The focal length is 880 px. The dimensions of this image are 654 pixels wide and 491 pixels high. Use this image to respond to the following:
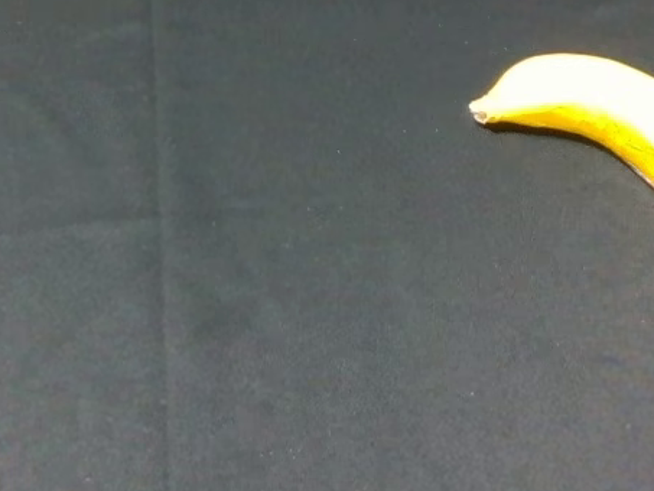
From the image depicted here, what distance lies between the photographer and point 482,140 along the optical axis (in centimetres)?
42.0

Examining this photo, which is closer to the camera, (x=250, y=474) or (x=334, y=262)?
(x=250, y=474)

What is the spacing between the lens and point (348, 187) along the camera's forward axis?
0.405 metres

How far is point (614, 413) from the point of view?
36.2cm

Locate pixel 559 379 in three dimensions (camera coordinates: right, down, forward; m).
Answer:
(0.095, 0.054, 0.367)

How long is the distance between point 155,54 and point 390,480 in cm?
23.5

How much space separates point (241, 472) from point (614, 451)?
0.146m

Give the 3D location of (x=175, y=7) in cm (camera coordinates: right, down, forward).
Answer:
(-7.9, -12.3, 45.0)

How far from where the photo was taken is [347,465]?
34.7cm

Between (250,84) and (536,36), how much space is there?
15.0 centimetres

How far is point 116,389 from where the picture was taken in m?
0.356

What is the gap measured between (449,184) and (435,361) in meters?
0.087

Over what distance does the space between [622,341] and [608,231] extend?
0.052m

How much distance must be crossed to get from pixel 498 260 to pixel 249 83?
0.488 ft

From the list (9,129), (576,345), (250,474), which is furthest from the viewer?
(9,129)

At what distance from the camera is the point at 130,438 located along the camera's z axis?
0.348 metres

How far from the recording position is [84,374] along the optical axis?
1.175 ft

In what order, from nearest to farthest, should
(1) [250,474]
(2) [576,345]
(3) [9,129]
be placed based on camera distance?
(1) [250,474] → (2) [576,345] → (3) [9,129]

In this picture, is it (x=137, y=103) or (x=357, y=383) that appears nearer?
(x=357, y=383)

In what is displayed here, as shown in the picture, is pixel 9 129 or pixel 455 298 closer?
pixel 455 298

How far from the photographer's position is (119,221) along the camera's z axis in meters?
0.391

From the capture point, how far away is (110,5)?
44.9 centimetres

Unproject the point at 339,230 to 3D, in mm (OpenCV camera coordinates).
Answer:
(6, -7, 394)
